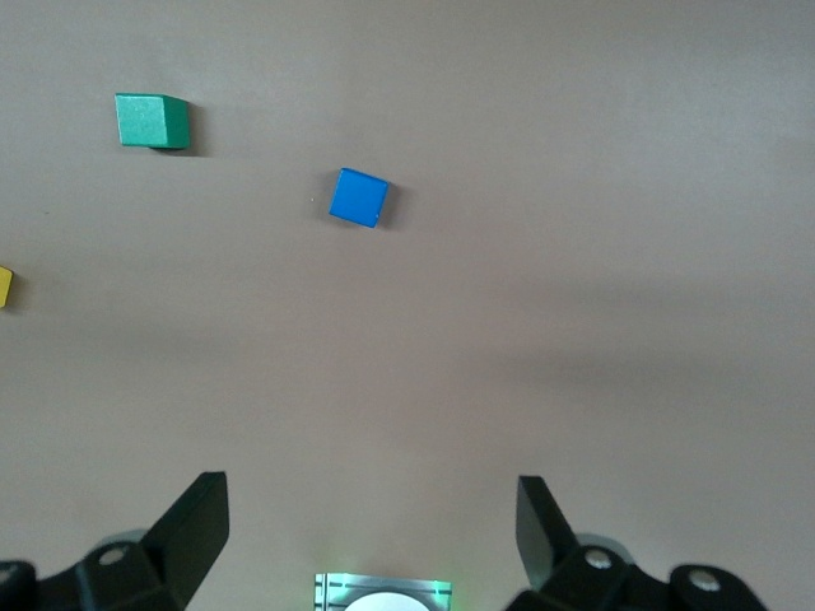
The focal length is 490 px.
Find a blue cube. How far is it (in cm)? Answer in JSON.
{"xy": [358, 203], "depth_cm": 50.8}
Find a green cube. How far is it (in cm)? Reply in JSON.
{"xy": [154, 120], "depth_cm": 48.2}
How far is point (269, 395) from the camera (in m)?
0.618
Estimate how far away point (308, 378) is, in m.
0.611
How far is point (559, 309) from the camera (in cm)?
58.0
